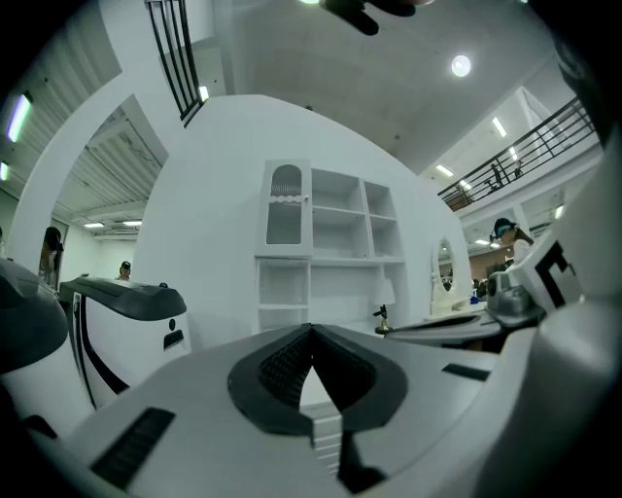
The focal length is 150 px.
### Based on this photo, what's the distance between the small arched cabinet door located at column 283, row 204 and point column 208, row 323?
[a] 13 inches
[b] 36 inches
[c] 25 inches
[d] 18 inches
[b] 36 inches

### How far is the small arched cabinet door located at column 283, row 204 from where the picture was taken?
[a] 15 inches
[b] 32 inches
[b] 32 inches

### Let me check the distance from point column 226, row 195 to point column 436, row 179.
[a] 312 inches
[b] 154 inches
[a] 312 inches

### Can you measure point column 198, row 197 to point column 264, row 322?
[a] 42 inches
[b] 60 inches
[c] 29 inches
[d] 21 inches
[a] 42 inches

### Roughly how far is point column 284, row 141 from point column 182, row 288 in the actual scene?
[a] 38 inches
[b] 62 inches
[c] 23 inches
[b] 62 inches

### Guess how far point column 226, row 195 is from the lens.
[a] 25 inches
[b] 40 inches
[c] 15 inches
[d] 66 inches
[b] 40 inches

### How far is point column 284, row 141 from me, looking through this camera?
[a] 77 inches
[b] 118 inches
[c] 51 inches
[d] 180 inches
[c] 51 inches

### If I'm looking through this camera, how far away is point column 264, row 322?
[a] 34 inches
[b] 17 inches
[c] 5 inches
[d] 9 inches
[a] 34 inches

